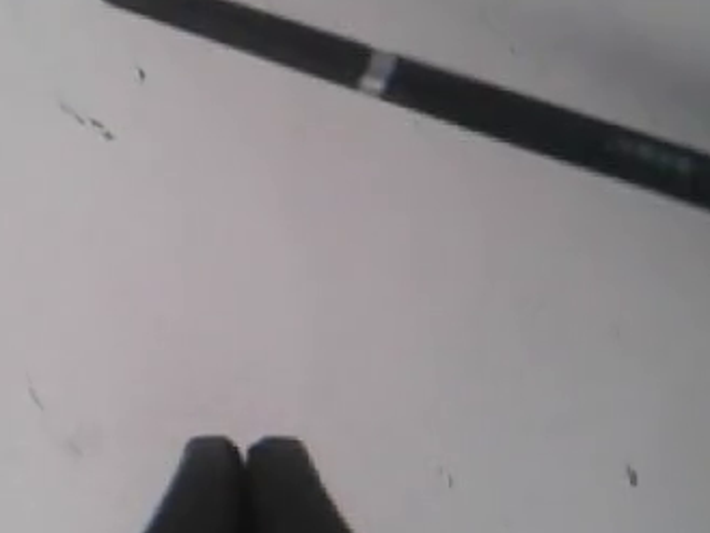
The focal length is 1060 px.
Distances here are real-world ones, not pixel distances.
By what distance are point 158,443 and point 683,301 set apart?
0.401 feet

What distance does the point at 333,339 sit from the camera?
244 millimetres

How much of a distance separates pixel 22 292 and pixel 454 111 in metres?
0.11

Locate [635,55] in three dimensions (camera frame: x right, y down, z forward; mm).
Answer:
(58, -44, 229)

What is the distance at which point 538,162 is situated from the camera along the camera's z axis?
234 mm

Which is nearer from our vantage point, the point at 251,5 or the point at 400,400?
the point at 251,5

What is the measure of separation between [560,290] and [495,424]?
34mm

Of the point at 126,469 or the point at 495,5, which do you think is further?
the point at 126,469

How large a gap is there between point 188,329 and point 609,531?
4.21 inches

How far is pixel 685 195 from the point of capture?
21.4cm

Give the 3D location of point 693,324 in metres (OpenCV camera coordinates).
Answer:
(0.073, 0.012, 0.243)

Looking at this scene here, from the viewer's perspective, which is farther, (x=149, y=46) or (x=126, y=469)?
(x=126, y=469)

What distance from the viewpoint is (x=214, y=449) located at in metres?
0.11

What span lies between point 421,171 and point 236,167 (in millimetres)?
41

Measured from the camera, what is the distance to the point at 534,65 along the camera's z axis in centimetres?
22.9

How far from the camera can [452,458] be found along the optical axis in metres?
0.25

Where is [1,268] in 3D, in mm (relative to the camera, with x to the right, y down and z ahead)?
(-83, 1, 242)

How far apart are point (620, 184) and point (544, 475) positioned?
6.9cm

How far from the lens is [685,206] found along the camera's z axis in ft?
0.78

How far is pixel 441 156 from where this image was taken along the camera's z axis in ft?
0.77

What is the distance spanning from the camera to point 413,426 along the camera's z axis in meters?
0.25
